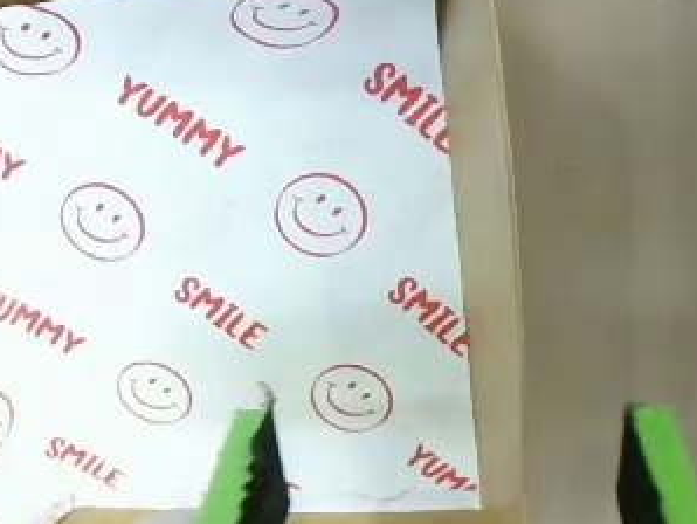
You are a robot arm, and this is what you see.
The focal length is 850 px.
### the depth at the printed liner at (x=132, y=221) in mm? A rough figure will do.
170

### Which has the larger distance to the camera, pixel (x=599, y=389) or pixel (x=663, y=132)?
pixel (x=599, y=389)

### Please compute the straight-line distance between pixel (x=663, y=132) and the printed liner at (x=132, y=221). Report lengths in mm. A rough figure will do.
106

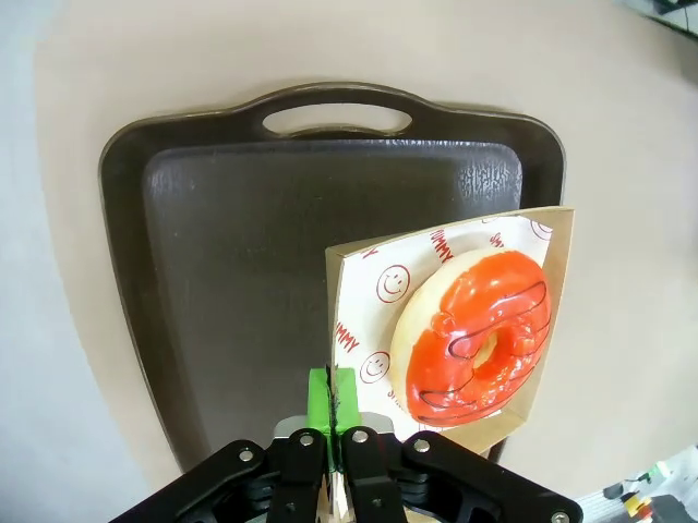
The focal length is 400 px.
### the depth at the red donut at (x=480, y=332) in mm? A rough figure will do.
150

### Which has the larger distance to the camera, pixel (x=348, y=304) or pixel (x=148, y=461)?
pixel (x=148, y=461)

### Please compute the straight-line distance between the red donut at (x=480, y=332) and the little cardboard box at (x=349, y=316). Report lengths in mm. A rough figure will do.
53

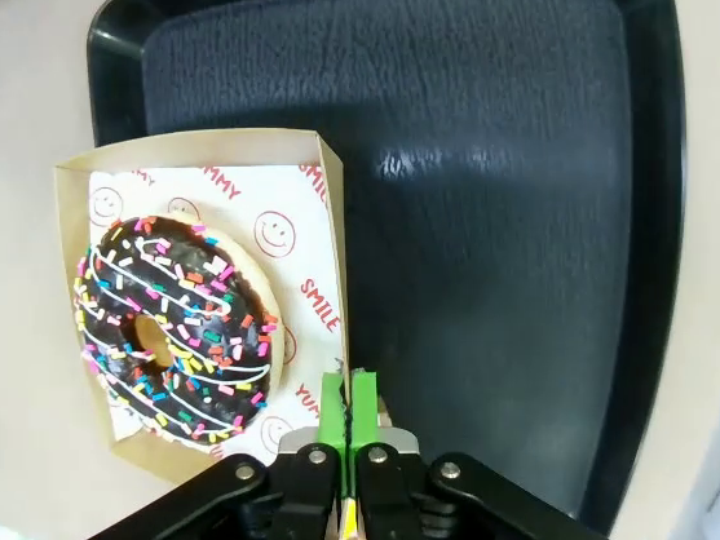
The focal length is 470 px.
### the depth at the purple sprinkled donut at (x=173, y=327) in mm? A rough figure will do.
155

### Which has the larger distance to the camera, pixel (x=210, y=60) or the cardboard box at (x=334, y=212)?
pixel (x=210, y=60)

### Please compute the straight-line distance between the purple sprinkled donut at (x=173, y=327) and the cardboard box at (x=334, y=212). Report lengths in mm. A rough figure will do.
69

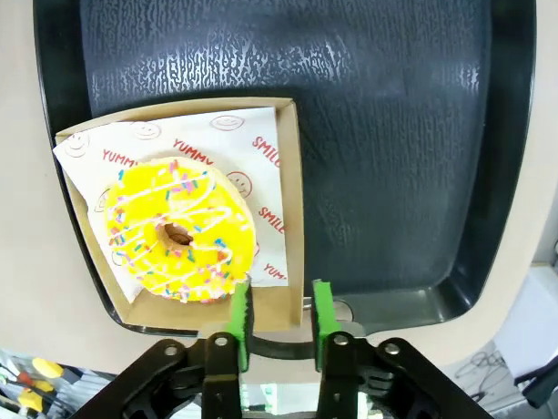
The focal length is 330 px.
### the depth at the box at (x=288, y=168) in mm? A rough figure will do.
172

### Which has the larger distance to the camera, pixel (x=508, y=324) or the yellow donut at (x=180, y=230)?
pixel (x=508, y=324)

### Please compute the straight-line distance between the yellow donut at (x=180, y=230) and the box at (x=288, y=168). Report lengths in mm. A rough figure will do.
71

